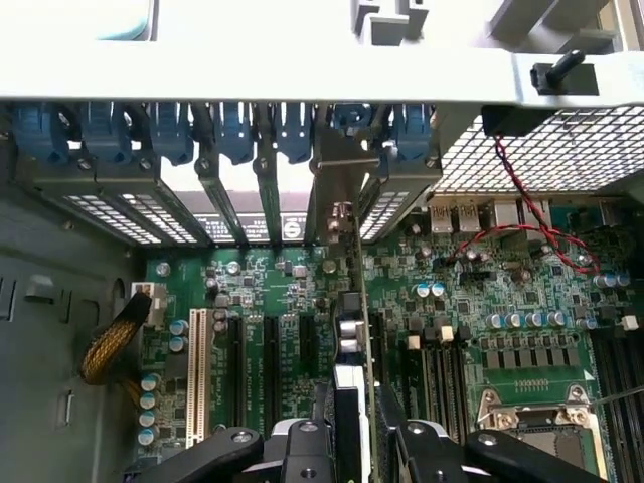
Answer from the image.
From the camera's viewpoint, the closer of the motherboard near (473,292) and the spot at pixel (394,217) is the spot at pixel (394,217).
From the viewpoint of this photo, the spot at pixel (502,33) is 30.6 centimeters away.
Looking at the spot at pixel (68,83) and the spot at pixel (260,288), the one further back is the spot at pixel (260,288).
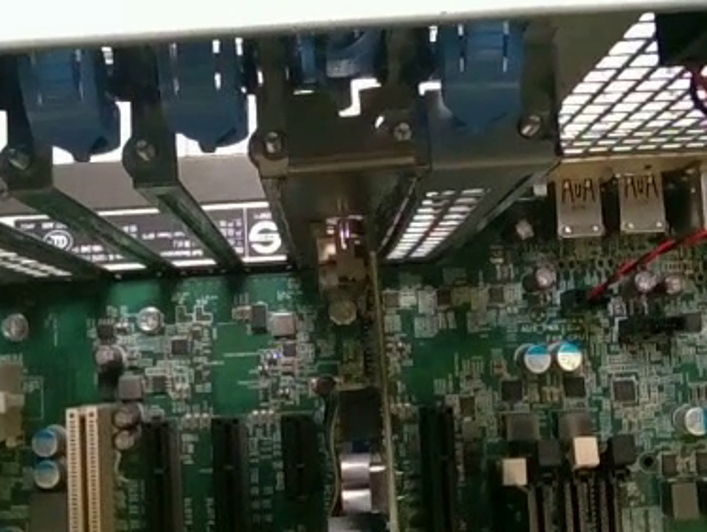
From the camera's viewpoint, the closer of the spot at pixel (508,16) and the green motherboard near (589,414) is the spot at pixel (508,16).
From the viewpoint of this photo, the spot at pixel (704,234) is 18.9 centimeters away.
Looking at the spot at pixel (78,106) and the spot at pixel (521,334), the one further back is the spot at pixel (521,334).
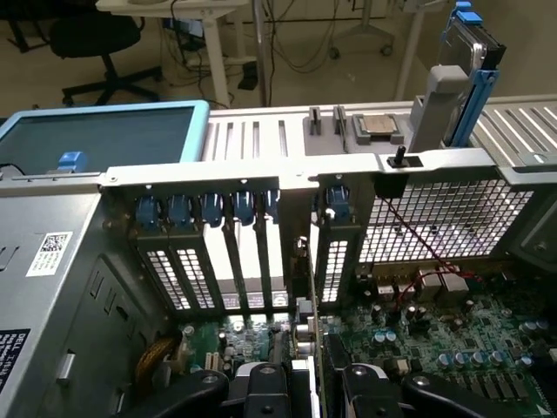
From the camera's viewpoint, the closer of the spot at pixel (90,101) and the slot covers near (188,269) is the slot covers near (188,269).
From the viewpoint of this photo, the spot at pixel (199,13) is 137.2 centimeters away.
Looking at the spot at pixel (362,394) and the spot at pixel (296,15), the one further back is the spot at pixel (296,15).
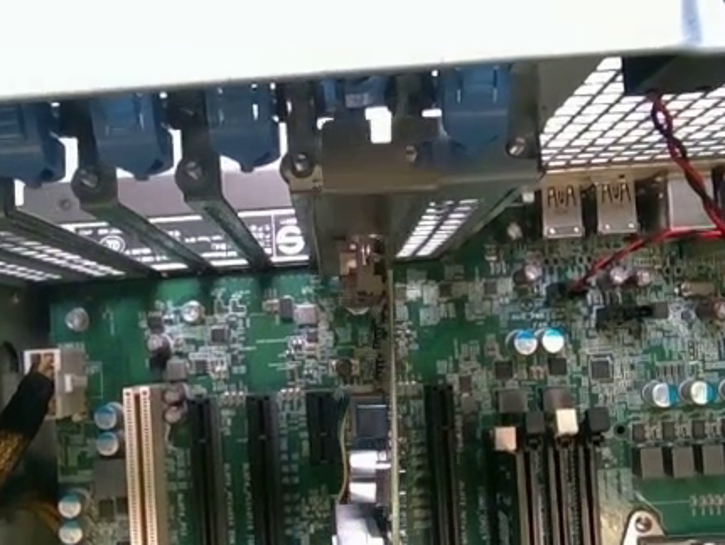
From the camera's viewpoint, the closer of the motherboard near (580,372) and the spot at pixel (225,232) is the spot at pixel (225,232).
From the viewpoint of this photo, the spot at pixel (385,169) is 12.8 centimeters away.
Looking at the spot at pixel (601,199) and the spot at pixel (51,10), the one further back is the spot at pixel (601,199).
